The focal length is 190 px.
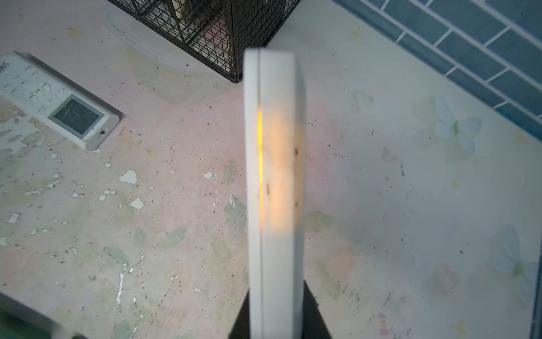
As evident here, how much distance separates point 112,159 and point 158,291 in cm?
17.1

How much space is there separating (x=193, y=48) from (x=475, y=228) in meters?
0.541

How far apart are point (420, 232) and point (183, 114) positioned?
1.325 ft

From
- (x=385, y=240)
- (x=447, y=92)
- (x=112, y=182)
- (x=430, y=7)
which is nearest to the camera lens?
(x=112, y=182)

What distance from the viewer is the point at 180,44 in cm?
32.0

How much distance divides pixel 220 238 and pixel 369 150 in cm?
26.7

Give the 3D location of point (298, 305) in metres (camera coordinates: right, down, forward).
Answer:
(0.008, 0.039, 0.058)

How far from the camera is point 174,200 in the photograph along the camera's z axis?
10.35 inches

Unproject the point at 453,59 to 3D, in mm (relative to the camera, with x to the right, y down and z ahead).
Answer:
(371, -209, 397)

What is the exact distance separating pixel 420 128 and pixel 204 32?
40.5 centimetres

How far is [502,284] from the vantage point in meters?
0.298

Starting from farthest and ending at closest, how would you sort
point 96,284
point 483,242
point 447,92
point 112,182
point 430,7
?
point 447,92 → point 430,7 → point 483,242 → point 112,182 → point 96,284

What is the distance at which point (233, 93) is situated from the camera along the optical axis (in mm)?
316

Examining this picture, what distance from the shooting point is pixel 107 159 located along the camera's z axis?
26.6 centimetres

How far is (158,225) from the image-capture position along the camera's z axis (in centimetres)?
25.3

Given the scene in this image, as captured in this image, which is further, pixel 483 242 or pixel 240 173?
pixel 483 242

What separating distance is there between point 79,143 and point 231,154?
0.187 meters

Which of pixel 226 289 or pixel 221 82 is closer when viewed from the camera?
pixel 226 289

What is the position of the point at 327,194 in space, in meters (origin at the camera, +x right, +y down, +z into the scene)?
(0.087, 0.037, 0.295)

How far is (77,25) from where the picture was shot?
12.18 inches

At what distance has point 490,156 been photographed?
1.180ft

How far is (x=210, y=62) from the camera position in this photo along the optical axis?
1.047 feet

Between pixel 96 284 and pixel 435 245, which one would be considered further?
pixel 435 245
